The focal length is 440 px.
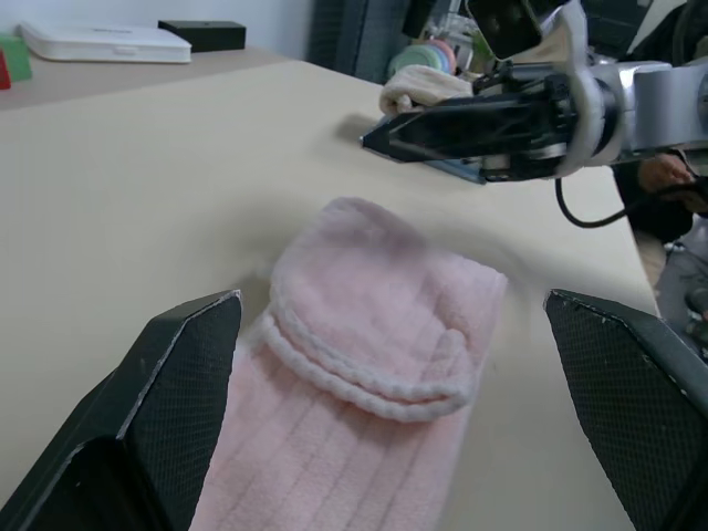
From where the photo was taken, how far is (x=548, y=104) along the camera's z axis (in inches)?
8.87

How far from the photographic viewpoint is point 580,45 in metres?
0.22

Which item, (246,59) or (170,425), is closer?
(170,425)

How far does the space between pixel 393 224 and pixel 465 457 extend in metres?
0.15

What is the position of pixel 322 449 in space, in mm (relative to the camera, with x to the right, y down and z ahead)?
(-13, 76, 180)

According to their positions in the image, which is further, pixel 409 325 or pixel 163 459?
pixel 409 325

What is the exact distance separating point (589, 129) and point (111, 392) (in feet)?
0.83

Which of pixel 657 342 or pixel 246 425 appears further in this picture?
pixel 246 425

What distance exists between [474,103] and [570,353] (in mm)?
172

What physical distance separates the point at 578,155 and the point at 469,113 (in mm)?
68

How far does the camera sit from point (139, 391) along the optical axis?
6.0 cm

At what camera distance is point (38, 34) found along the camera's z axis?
0.54 meters

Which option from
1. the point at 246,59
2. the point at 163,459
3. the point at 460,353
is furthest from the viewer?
the point at 246,59

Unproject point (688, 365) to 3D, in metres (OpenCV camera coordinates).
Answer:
(0.049, 0.015, 0.063)

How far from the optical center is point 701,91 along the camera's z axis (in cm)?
25.6

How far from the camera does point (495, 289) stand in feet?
0.89

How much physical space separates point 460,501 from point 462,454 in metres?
0.02

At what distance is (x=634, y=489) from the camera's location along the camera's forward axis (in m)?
0.07

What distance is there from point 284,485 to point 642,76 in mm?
290

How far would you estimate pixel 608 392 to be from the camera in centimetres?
7.6

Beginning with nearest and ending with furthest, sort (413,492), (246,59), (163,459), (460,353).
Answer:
(163,459) → (413,492) → (460,353) → (246,59)

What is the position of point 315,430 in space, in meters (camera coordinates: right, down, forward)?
(-0.016, 0.070, 0.186)

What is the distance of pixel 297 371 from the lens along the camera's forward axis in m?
0.20
